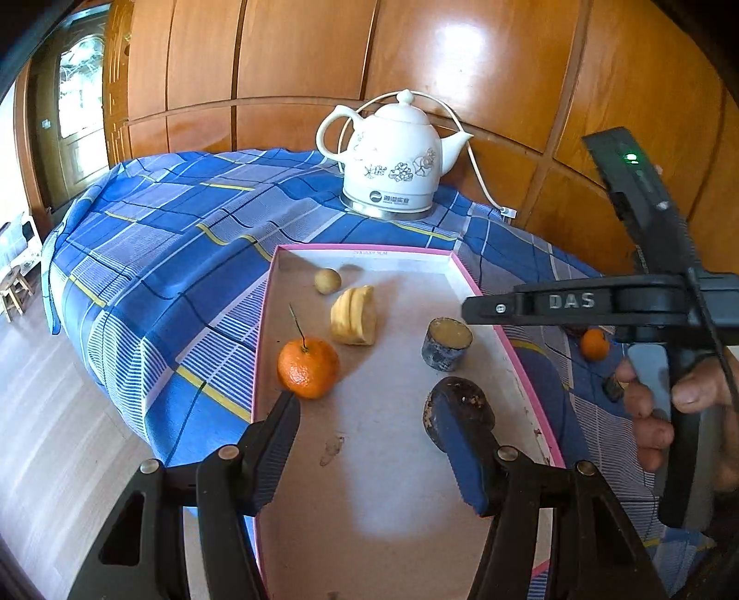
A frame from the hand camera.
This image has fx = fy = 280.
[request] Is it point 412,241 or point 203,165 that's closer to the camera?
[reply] point 412,241
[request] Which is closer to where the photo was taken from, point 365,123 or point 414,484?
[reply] point 414,484
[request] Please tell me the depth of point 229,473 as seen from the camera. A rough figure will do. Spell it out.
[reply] six centimetres
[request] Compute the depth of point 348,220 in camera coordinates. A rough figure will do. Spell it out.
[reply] thirty-seven centimetres
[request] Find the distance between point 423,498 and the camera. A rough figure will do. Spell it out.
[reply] fifteen centimetres
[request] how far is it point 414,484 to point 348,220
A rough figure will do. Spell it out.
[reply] thirty-three centimetres
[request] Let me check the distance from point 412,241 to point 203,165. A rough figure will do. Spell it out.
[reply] fifty-five centimetres
